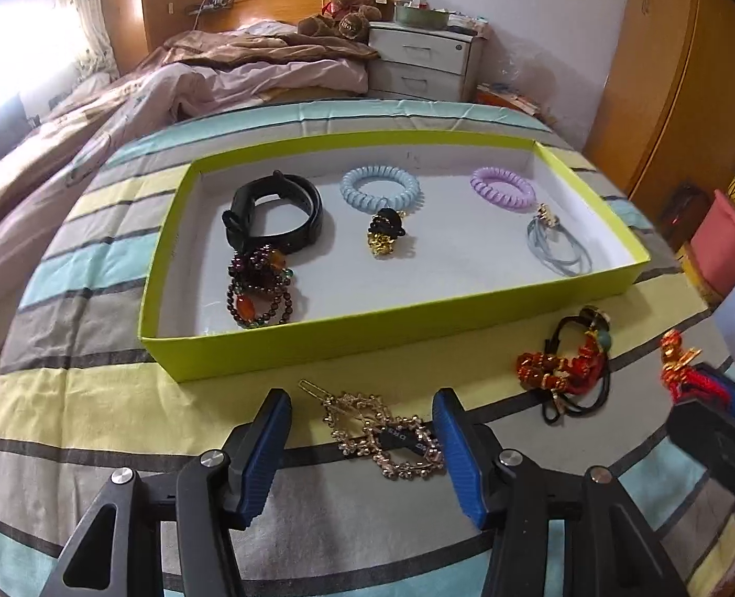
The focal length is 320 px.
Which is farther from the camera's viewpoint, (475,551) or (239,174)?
(239,174)

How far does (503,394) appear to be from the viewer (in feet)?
0.419

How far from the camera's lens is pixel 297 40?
953mm

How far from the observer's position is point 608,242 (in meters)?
0.181

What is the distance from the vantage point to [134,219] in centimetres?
19.2

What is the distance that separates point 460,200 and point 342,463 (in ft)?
0.593

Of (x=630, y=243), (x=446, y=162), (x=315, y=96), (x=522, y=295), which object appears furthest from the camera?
(x=315, y=96)

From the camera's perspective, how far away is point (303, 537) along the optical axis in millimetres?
89

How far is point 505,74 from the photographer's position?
1124 millimetres

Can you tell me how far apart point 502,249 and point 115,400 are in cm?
22.5

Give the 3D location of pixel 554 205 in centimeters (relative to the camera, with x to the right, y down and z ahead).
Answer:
(15.2, -7.7, 22.3)

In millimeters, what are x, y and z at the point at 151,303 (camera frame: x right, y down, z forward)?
(-90, 1, 113)

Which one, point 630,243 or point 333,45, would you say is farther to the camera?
point 333,45

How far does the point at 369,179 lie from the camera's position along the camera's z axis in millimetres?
217

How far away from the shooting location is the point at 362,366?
0.133 metres

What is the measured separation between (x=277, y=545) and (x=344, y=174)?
222 millimetres

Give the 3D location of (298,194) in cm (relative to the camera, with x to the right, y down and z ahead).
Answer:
(-4.1, -6.4, 18.6)

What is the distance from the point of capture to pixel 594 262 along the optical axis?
183 millimetres

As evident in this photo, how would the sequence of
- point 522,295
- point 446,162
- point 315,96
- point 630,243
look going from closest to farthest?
point 522,295 < point 630,243 < point 446,162 < point 315,96

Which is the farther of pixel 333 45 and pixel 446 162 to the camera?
pixel 333 45

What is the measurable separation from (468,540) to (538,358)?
83 mm

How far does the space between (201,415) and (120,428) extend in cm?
4.4

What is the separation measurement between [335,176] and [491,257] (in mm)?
121
